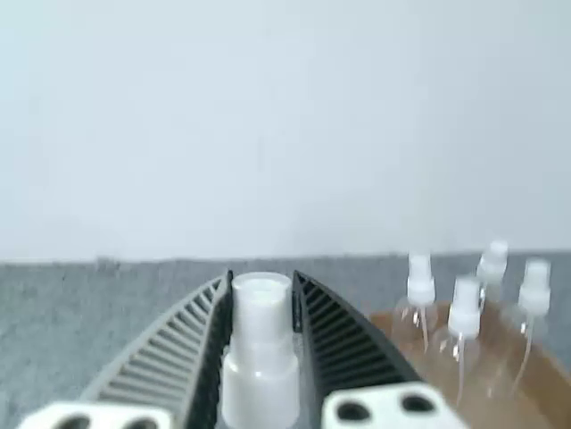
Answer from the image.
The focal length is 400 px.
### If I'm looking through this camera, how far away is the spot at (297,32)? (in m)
0.416 m

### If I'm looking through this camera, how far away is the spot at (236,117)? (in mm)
461 mm

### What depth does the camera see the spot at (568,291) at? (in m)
0.462 m

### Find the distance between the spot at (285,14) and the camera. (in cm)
40.8 cm

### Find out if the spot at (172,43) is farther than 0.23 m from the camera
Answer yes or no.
Yes

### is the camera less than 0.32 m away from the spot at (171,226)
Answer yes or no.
No

